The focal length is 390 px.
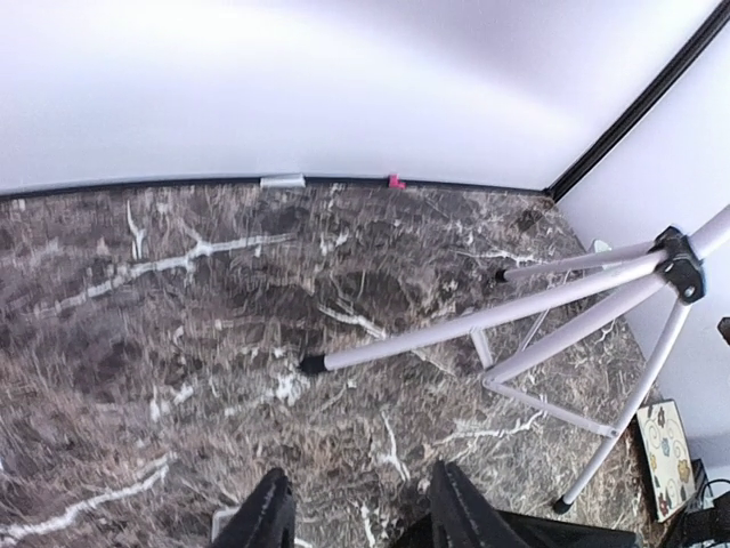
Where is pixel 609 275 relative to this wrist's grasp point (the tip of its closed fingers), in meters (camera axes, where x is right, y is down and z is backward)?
(0.172, -0.054, -0.138)

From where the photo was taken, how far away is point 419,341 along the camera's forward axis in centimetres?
29.6

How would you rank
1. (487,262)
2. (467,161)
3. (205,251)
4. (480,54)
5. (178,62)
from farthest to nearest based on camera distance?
1. (467,161)
2. (487,262)
3. (480,54)
4. (205,251)
5. (178,62)

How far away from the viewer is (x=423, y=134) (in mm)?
531

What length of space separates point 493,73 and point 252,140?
331 mm

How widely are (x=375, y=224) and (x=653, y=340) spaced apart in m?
0.657

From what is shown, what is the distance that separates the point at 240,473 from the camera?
0.912 ft

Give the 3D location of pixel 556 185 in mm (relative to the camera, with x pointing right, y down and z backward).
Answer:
(484, -217, -846)

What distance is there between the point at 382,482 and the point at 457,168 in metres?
0.511

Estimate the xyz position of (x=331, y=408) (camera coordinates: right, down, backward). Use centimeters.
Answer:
(-2.2, 12.0, -34.2)

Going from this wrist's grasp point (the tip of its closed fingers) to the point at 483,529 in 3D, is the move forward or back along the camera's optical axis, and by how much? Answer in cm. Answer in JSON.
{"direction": "back", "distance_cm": 3.2}

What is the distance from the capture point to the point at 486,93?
1.623 ft

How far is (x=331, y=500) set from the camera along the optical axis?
294mm

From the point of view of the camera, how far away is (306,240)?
1.437 feet

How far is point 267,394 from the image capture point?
12.80 inches

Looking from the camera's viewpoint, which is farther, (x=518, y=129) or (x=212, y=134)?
(x=518, y=129)

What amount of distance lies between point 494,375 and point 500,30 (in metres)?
0.406

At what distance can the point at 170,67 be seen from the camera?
304mm

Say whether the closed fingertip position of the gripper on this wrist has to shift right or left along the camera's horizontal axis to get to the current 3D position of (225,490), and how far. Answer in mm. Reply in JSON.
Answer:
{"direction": "left", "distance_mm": 105}

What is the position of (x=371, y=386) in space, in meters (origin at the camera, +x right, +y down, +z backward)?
(0.015, 0.108, -0.371)

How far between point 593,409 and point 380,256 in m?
0.396

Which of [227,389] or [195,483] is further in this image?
[227,389]

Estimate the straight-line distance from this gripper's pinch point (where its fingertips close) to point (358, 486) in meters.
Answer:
0.254

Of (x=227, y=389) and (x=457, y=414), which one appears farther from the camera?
(x=457, y=414)

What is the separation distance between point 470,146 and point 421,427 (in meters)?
0.443

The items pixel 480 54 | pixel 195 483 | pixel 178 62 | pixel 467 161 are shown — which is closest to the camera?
pixel 195 483

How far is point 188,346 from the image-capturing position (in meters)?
0.318
